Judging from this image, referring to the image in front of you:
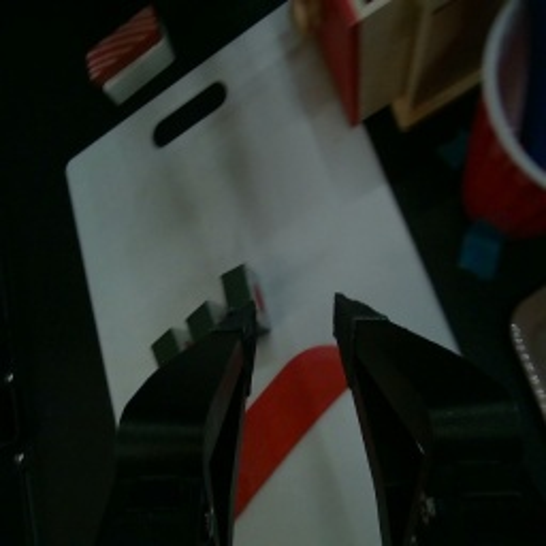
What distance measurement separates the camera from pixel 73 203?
31.7 cm

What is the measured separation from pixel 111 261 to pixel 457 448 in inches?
11.71

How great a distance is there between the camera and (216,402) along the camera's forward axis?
0.263 ft

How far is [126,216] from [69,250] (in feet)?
0.209

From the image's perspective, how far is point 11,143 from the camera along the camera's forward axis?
0.346 metres

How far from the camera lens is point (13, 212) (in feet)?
1.092

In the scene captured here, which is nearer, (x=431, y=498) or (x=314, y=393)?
(x=431, y=498)

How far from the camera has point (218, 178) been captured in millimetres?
287

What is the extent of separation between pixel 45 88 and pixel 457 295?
41.6 cm

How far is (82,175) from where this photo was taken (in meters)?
0.319

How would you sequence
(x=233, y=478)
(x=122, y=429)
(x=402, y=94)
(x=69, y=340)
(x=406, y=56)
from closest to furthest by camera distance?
1. (x=122, y=429)
2. (x=233, y=478)
3. (x=406, y=56)
4. (x=402, y=94)
5. (x=69, y=340)

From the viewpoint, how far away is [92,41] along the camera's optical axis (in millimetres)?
339

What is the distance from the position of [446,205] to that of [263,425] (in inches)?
7.22

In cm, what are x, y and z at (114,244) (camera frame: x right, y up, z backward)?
(-14.6, 2.0, -30.1)

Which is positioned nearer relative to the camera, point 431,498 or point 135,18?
point 431,498

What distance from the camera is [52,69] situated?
347 mm

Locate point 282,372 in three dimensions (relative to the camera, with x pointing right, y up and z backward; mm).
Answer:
(6, -56, -253)

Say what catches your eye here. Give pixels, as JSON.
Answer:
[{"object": "roll", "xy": [193, 333]}]
